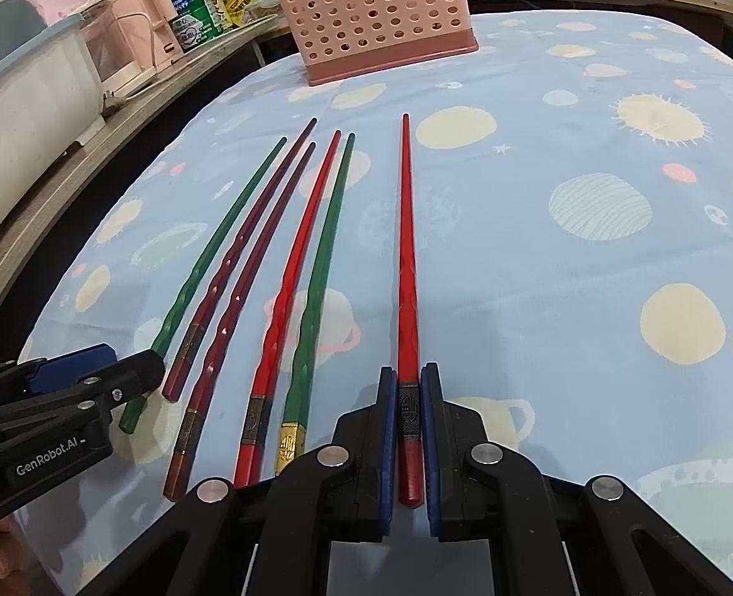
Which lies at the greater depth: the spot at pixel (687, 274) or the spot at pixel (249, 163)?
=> The spot at pixel (249, 163) lies farther out.
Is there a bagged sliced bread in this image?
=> No
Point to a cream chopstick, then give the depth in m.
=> I can't find the cream chopstick in this picture.
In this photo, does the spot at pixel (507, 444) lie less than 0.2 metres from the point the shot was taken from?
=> Yes
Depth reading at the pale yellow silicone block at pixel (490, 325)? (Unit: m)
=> The camera can't see the pale yellow silicone block from here.
